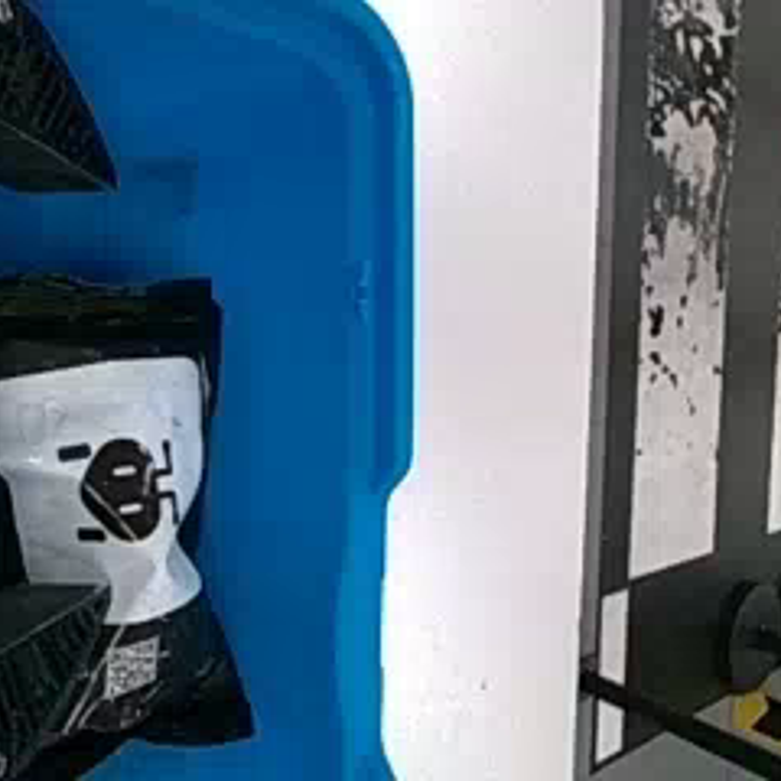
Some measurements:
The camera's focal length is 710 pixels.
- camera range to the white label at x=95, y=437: 17.9 cm.
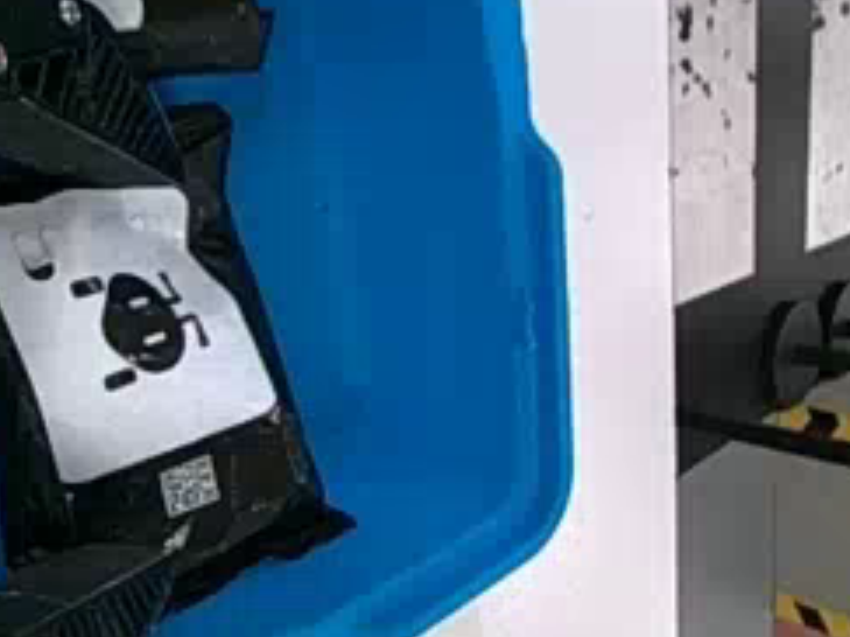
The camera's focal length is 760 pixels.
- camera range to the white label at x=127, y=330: 17.3 cm.
